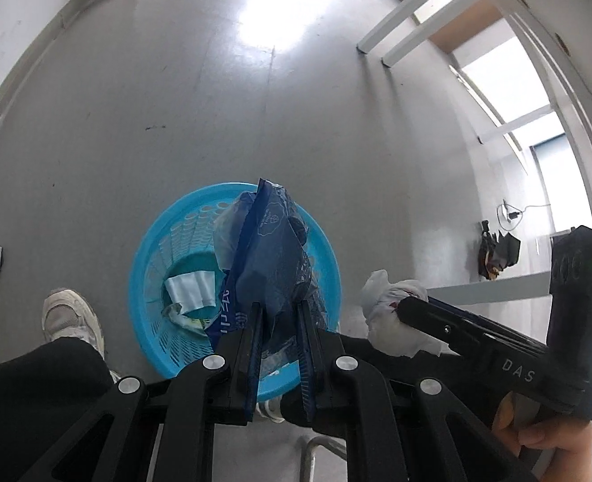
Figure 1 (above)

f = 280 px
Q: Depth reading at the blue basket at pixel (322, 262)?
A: 0.381 m
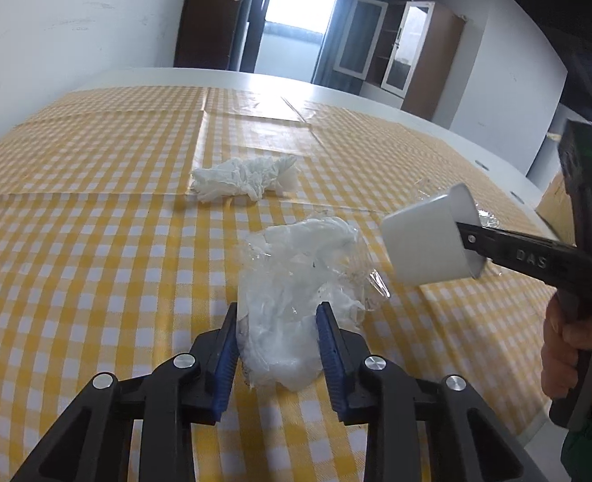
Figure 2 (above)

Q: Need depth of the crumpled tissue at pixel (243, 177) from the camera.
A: 0.237 m
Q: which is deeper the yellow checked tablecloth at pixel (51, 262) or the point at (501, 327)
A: the point at (501, 327)
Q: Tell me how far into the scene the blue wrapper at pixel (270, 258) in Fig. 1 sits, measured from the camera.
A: 0.121 m
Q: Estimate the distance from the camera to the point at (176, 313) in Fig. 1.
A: 0.461 m
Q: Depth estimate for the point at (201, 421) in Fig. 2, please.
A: 0.062 m
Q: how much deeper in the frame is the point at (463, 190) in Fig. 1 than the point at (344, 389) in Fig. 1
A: 1.092 m
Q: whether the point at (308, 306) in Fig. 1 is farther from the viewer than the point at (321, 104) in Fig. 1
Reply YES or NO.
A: NO
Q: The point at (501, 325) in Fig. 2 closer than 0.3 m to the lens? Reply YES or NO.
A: YES
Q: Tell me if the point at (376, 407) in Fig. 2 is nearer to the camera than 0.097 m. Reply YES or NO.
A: YES
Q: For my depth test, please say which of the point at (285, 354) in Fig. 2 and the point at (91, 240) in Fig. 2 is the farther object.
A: the point at (91, 240) in Fig. 2
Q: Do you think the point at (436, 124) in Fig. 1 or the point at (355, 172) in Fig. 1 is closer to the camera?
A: the point at (355, 172) in Fig. 1
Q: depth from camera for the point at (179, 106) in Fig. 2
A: 0.430 m
